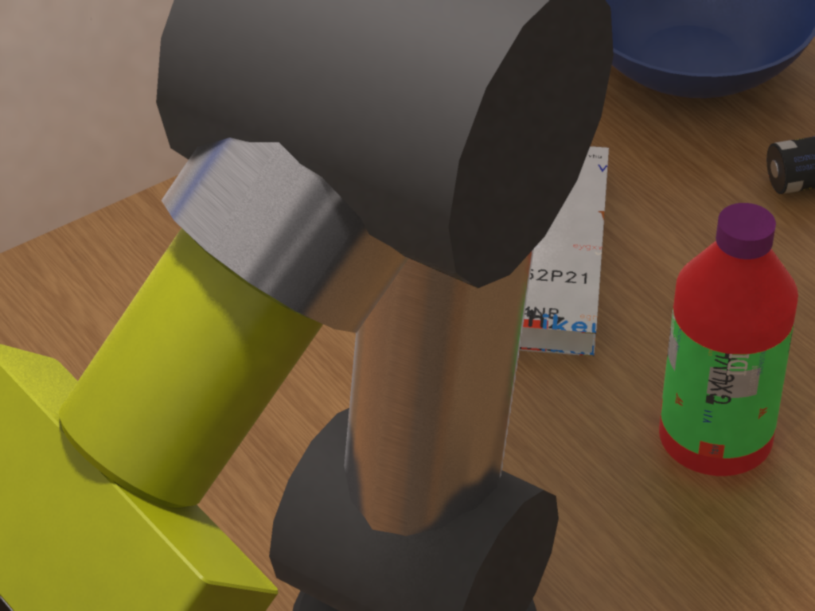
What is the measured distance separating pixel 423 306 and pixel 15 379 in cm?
26.6

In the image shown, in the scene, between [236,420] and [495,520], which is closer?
[236,420]

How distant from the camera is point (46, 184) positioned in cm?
160.7

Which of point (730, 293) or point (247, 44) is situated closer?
point (247, 44)

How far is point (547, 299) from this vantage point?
1.296 m

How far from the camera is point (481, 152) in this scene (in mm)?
620

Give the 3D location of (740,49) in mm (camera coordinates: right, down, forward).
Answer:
(230, -177, 1500)

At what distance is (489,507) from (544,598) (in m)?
0.166

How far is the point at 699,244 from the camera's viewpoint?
4.465ft

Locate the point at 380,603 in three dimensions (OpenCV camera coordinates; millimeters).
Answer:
(-13, 140, 1018)

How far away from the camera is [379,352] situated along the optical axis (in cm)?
95.8

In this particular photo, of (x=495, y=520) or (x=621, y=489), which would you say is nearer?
(x=495, y=520)

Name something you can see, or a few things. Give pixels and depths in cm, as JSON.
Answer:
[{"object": "bottle", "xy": [728, 348], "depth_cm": 115.1}]

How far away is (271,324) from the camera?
0.661 metres

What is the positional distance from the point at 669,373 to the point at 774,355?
6.4cm

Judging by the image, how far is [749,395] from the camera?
1.177 m

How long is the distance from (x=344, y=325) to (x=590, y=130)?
0.101m

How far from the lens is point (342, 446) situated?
1035 mm
